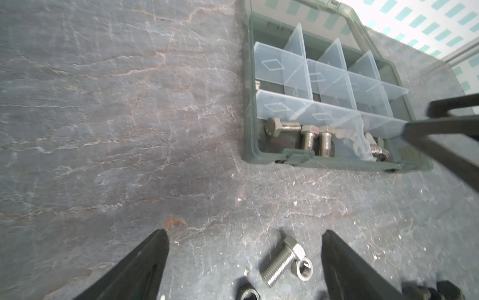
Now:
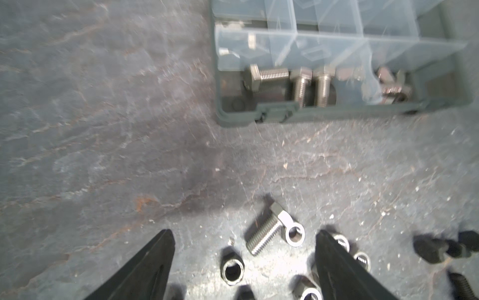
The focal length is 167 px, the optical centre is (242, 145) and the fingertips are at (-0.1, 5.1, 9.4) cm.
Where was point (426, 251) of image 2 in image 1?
[414, 297]
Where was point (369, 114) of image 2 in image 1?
[359, 167]
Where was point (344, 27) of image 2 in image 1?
[340, 99]
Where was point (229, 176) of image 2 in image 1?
[248, 206]
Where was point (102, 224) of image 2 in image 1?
[130, 241]
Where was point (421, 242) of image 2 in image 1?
[408, 288]
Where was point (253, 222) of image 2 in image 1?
[267, 253]
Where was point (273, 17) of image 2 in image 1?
[290, 84]
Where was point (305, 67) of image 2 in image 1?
[313, 124]
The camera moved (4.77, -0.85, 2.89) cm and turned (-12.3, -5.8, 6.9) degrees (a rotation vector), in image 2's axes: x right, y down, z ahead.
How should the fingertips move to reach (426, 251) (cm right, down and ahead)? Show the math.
In image 1: (414, 297)
Lens distortion: small, but non-square pixels can throw off triangulation
Depth ≈ 19.5 cm
Right of the camera ≈ 21.5 cm
Down from the camera ≈ 11.7 cm
From the fingertips = (right, down, depth) − fingertips = (21.5, 11.7, 19.5) − (-0.1, 5.1, 9.4) = (21.6, 6.6, 10.1) cm
Would closing now pinch that exact spot? no
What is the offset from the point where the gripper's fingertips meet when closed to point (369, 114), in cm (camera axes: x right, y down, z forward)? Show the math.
In image 1: (359, 167)
Lens distortion: small
Corrected for the turn = (359, 167) rotated by (12.3, 5.8, -6.9) degrees = (387, 115)
Parallax in x = 387 − 369 = 18 px
Pixels from centre = 387 − 242 = 145 px
Depth = (focal length × move right − pixels from centre × move ahead) ÷ parallax = (167 × 4.77 − 145 × 2.89) ÷ 18 = (796.59 − 419.05) ÷ 18 = 377.54 ÷ 18 = 21.0 cm
Right of the camera ≈ 16.0 cm
Down from the camera ≈ -3.6 cm
From the fingertips = (right, down, depth) − fingertips = (16.0, -3.6, 21.0) − (-0.1, 5.1, 9.4) = (16.1, -8.7, 11.6) cm
Would closing now pinch that exact spot? no
